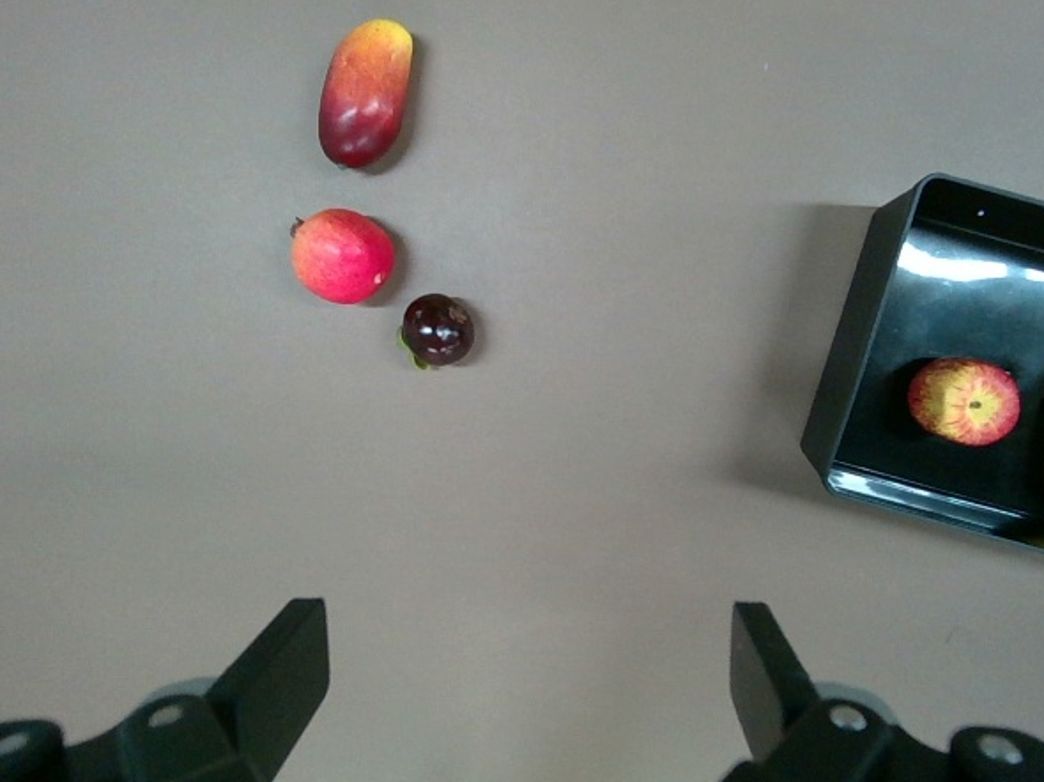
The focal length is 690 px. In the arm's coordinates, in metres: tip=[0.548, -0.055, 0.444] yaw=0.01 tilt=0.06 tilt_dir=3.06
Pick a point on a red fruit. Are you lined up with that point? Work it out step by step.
Red fruit: at (344, 255)
Going straight down, the gripper lands at: (589, 404)
Gap right in the image ≈ -0.191 m
Gap up in the image ≈ 0.130 m
Image right, in the arm's axes = (cos(yaw), sin(yaw)) = (cos(0.01), sin(0.01)) = (1.000, 0.010)
Image up, in the arm's axes = (-sin(yaw), cos(yaw)) = (-0.010, 1.000)
Move = gap right × image right + gap up × image up = -0.191 × (1.000, 0.010) + 0.130 × (-0.010, 1.000) = (-0.192, 0.128) m
Target = tip + move = (0.548, -0.055) + (-0.192, 0.128) = (0.356, 0.073) m
Distance to move = √((-0.192)² + 0.128²) = 0.231 m
Lined up (within 0.02 m)? 0.231 ≥ 0.02, so no
